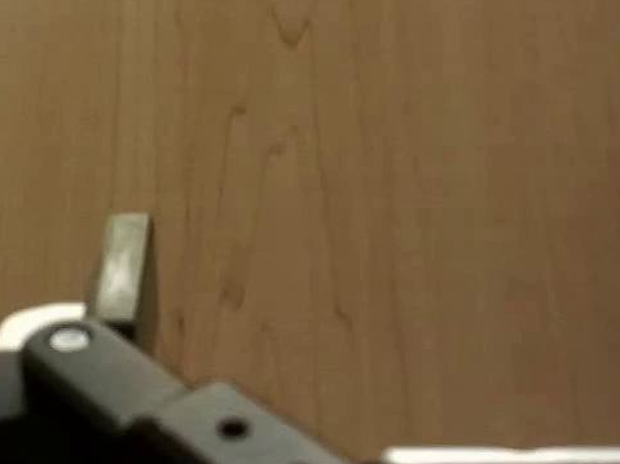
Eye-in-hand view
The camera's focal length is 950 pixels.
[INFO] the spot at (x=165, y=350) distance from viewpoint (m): 0.23
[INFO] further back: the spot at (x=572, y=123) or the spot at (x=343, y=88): spot at (x=343, y=88)
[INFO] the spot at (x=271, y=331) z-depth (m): 0.21
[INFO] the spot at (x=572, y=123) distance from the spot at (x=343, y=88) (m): 0.06
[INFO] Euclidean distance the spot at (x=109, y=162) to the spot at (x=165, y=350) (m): 0.06
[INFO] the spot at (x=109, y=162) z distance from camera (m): 0.27
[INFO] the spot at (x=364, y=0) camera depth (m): 0.22
